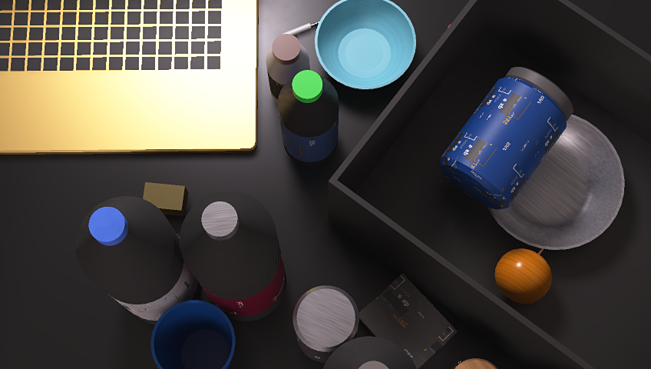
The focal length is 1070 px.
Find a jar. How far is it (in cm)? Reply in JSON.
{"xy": [507, 137], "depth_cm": 109.9}
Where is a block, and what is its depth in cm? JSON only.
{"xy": [167, 197], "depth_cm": 118.4}
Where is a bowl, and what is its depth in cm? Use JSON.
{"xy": [365, 43], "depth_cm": 125.8}
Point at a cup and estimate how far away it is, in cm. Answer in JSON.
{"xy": [193, 337], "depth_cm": 117.1}
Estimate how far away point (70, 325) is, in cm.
117.9
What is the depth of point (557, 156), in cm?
121.9
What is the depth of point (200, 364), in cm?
116.3
